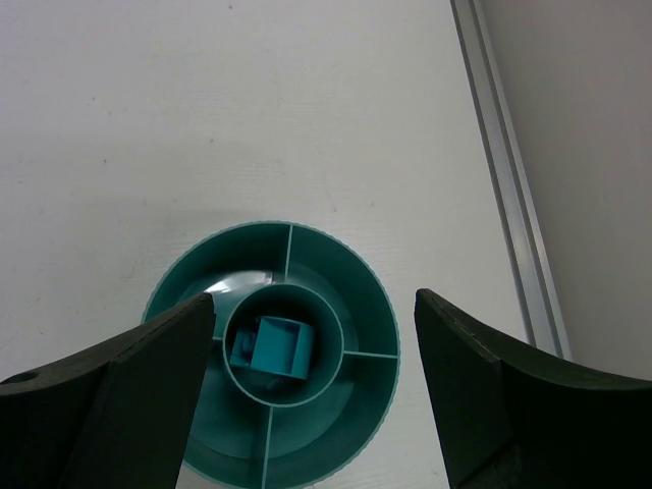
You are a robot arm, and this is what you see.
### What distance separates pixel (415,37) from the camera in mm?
455

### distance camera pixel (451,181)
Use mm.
409

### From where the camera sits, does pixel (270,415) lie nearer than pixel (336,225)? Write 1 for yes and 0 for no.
1

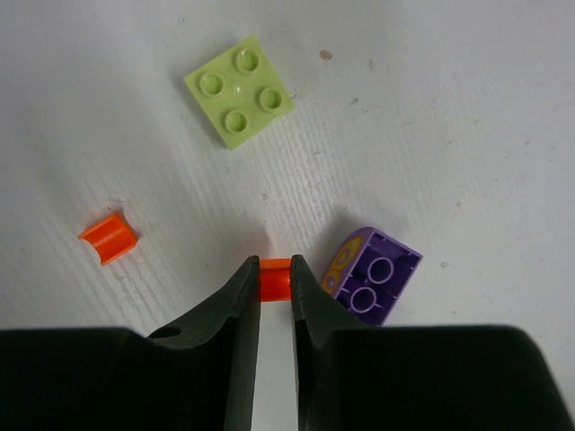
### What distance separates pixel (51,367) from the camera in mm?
32

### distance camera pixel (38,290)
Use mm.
150

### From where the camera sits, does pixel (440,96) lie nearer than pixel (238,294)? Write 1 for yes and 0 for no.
0

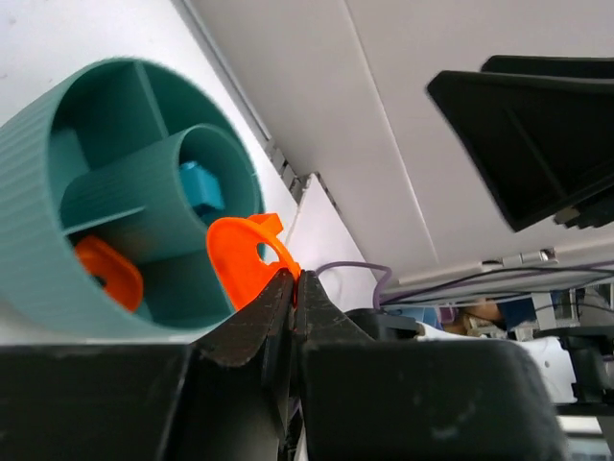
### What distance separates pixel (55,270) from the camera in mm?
151

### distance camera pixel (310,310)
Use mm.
98

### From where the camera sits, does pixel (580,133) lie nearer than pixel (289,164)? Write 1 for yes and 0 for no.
1

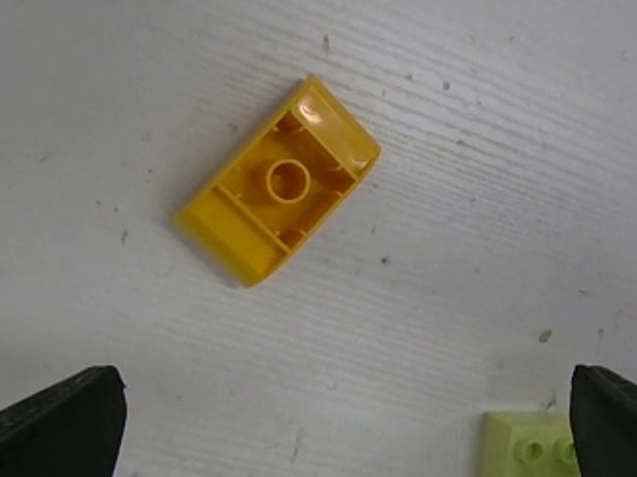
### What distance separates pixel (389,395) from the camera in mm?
261

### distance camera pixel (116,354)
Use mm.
236

